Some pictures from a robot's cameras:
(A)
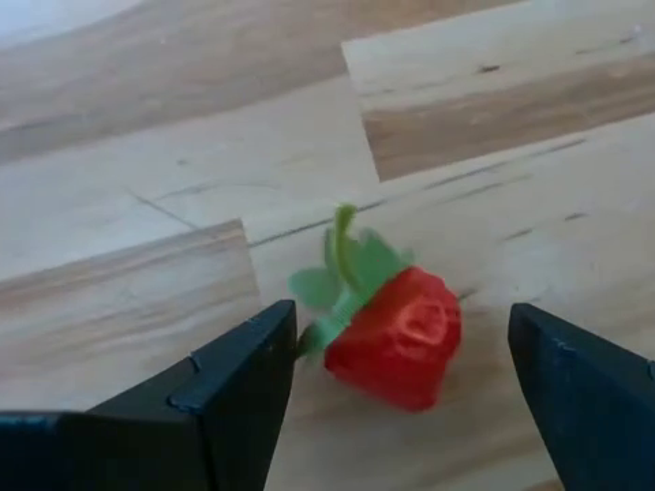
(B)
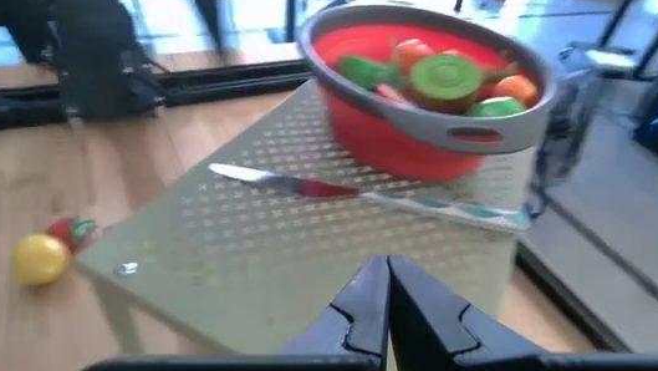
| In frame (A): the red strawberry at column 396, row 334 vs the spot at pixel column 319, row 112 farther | the spot at pixel column 319, row 112 |
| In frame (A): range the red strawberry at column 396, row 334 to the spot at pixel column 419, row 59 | 83mm |
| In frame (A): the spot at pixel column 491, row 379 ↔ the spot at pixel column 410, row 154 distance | 65mm |
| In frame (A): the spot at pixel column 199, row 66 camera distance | 129mm |
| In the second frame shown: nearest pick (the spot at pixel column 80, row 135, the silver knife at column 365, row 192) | the silver knife at column 365, row 192 |
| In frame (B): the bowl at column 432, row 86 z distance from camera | 270mm |
